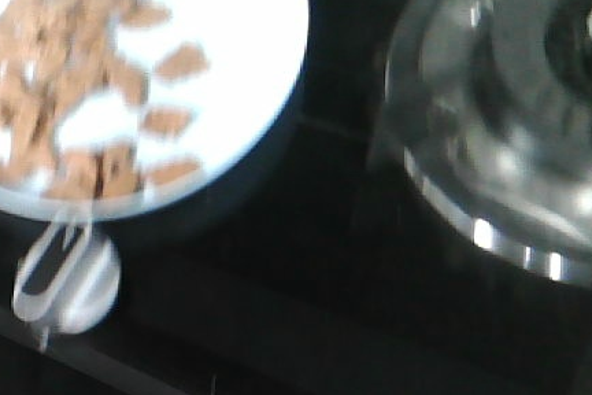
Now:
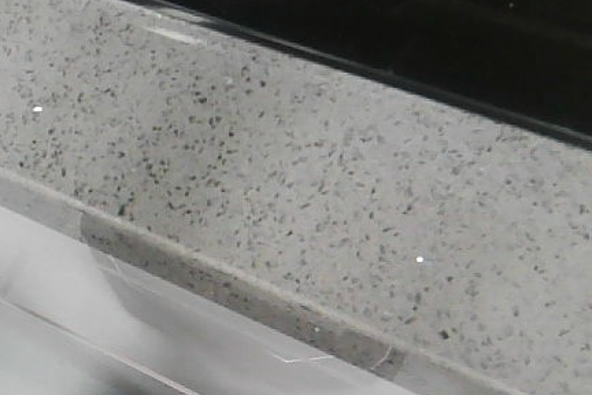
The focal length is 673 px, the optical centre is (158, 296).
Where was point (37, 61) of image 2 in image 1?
out of view
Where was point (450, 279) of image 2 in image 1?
out of view
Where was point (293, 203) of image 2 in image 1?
out of view
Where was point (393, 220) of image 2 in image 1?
out of view
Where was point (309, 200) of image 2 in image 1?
out of view
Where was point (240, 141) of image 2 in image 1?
out of view
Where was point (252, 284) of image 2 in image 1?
out of view
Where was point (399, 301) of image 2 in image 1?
out of view
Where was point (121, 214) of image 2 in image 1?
out of view
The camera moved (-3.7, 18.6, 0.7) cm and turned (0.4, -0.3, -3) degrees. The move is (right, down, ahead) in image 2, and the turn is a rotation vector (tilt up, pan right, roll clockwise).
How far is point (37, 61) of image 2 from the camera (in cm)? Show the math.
Match in image 1: out of view, so can't triangulate
Depth by eye ≈ 26.5 cm
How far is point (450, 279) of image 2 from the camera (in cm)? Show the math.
Match in image 1: out of view, so can't triangulate
Depth by eye ≈ 21.1 cm
